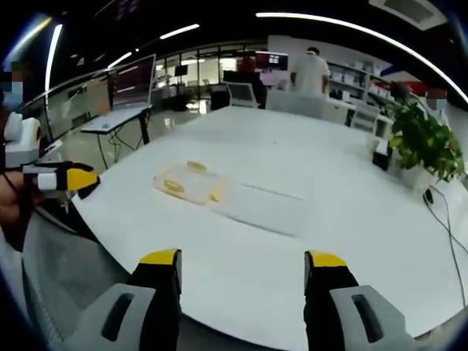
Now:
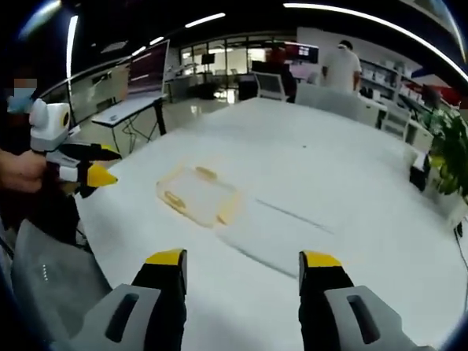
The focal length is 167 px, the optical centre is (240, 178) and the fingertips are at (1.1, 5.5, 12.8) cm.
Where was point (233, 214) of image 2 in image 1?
[224, 194]
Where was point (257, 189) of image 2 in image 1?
[240, 175]
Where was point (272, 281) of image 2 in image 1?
[262, 238]
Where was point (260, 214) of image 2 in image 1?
[245, 192]
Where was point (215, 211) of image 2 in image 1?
[208, 193]
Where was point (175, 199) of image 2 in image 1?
[175, 186]
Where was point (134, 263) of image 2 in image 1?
[141, 242]
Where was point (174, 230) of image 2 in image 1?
[171, 211]
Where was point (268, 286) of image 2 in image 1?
[260, 241]
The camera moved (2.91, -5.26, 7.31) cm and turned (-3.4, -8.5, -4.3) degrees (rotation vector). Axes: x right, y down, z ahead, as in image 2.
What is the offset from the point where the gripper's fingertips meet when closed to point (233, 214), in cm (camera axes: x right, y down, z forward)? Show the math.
In image 1: (224, 194)
Lens distortion: small
Corrected for the turn = (224, 194) rotated by (3.4, 8.5, 4.3) degrees = (248, 184)
Disparity in y = 184 - 214 = -30 px
Pixels from centre = 184 - 178 = 6 px
Depth = (focal length * move down - pixels from centre * move ahead) / disparity = (167 * (-5.26) - 6 * 7.31) / (-30) = (-878.42 - 43.86) / (-30) = -922.28 / (-30) = 30.7 cm
Right of the camera = (x - centre x) * depth / focal length = (233 - 240) * 30.7 / 167 = -1.3 cm
Down from the camera = (y - centre y) * depth / focal length = (214 - 178) * 30.7 / 167 = 6.6 cm
Offset = (right, down, depth) - fingertips = (-1.3, 6.6, 30.7) - (1.1, 5.5, 12.8) = (-2.4, 1.1, 17.9) cm
Is that point where the fingertips would close? no
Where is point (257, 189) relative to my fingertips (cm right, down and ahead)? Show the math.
In image 1: (240, 175)
Lens distortion: small
Corrected for the turn = (240, 175) rotated by (3.4, 8.5, 4.3) degrees = (266, 166)
Disparity in y = 166 - 189 = -23 px
Pixels from centre = 166 - 178 = -12 px
Depth = (focal length * move down - pixels from centre * move ahead) / disparity = (167 * (-5.26) - (-12) * 7.31) / (-23) = (-878.42 - (-87.72)) / (-23) = -790.7 / (-23) = 34.4 cm
Right of the camera = (x - centre x) * depth / focal length = (257 - 240) * 34.4 / 167 = 3.5 cm
Down from the camera = (y - centre y) * depth / focal length = (189 - 178) * 34.4 / 167 = 2.3 cm
Offset = (right, down, depth) - fingertips = (3.5, 2.3, 34.4) - (1.1, 5.5, 12.8) = (2.4, -3.2, 21.6) cm
Is that point where the fingertips would close? no
